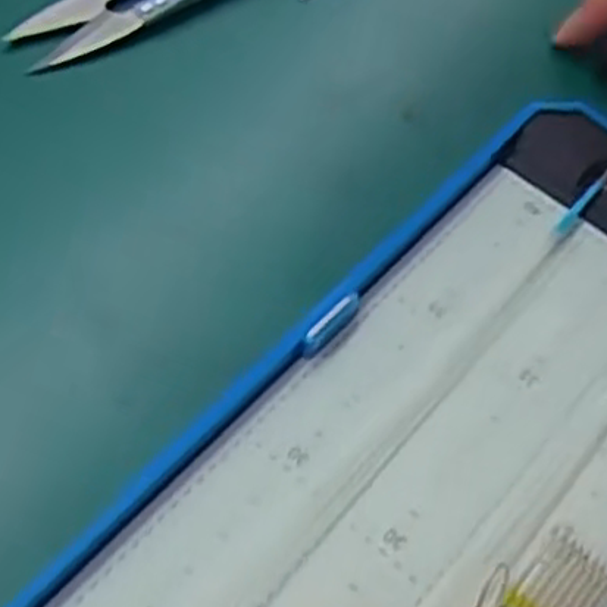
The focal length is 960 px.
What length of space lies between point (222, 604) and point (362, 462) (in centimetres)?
4.2

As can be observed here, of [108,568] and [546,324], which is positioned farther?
[546,324]

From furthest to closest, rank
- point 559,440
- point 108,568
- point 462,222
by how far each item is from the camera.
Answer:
point 462,222 > point 559,440 > point 108,568

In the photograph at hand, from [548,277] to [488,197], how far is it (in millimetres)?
26

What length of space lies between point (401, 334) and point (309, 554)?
5.8cm

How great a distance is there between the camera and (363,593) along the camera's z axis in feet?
0.635

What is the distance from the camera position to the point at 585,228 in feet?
0.828

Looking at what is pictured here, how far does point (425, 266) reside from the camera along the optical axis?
23.8 cm

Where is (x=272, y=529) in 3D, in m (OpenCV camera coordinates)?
(-0.006, 0.046, 0.197)

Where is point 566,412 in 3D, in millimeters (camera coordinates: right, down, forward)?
(59, 24, 223)

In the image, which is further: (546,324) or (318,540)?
(546,324)

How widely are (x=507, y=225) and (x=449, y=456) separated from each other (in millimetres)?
68

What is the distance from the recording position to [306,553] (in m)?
0.196

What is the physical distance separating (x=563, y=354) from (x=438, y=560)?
0.201ft

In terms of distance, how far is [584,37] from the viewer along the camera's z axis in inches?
11.41

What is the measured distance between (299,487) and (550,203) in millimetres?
105

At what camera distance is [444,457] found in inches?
8.38

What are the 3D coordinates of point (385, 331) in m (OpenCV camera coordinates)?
(0.019, 0.006, 0.228)

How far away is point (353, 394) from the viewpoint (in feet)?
0.712

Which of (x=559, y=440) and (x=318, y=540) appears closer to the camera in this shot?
(x=318, y=540)

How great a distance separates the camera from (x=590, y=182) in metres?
0.258

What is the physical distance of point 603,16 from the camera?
11.21 inches

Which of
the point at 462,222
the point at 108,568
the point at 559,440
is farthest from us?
the point at 462,222
